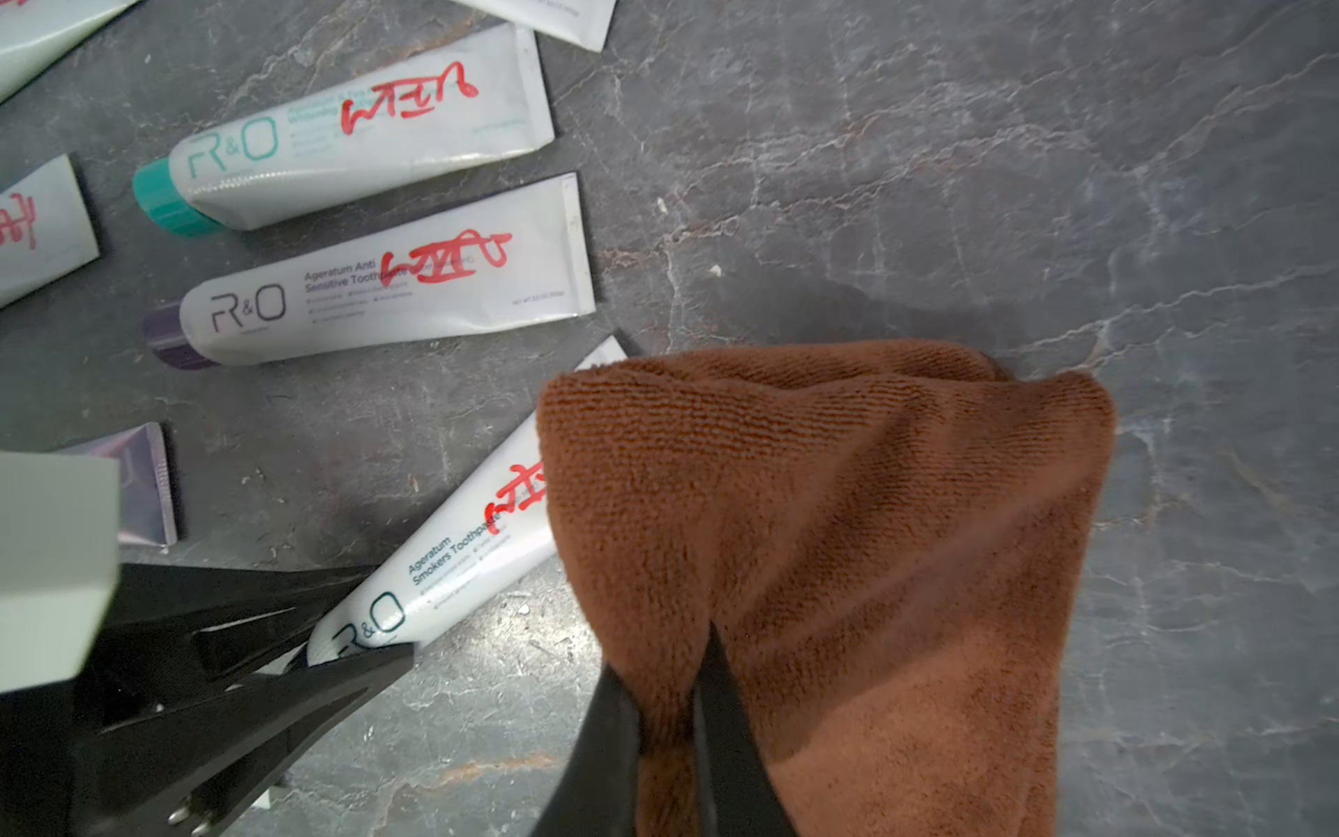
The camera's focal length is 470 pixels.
Someone behind the camera has a finger on the teal cap located at (x=160, y=199). Should I tell them to slide it right or left to reach the white toothpaste tube located at (x=448, y=111)? Format: JSON
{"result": "right"}

With x counting up from the image's left edge, would assigning the teal cap located at (x=160, y=199)'s x to the white toothpaste tube located at (x=448, y=111) by mistake give an x that is too large or too small? Format: JSON
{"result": "too small"}

